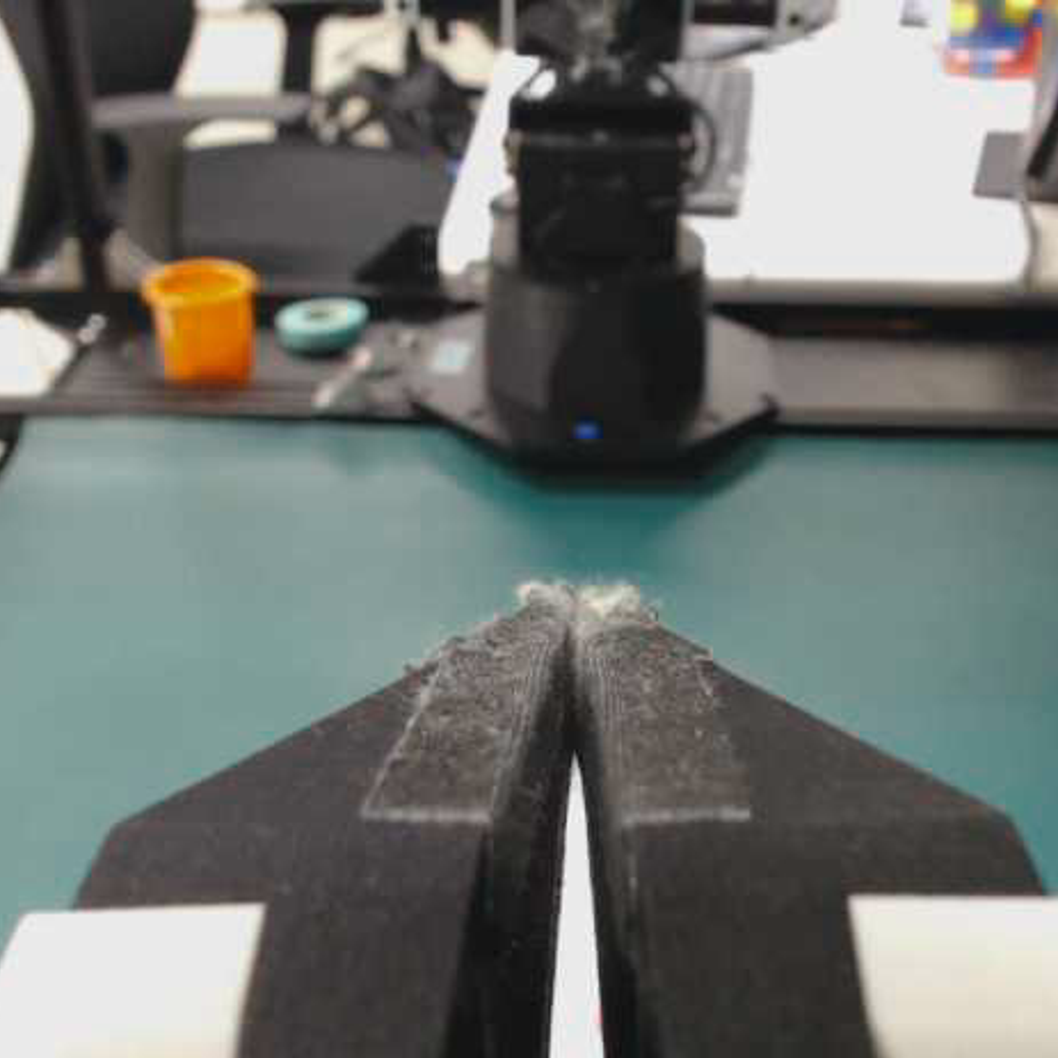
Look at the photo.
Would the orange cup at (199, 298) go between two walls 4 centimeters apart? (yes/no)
no

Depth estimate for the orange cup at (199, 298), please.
34.4 inches

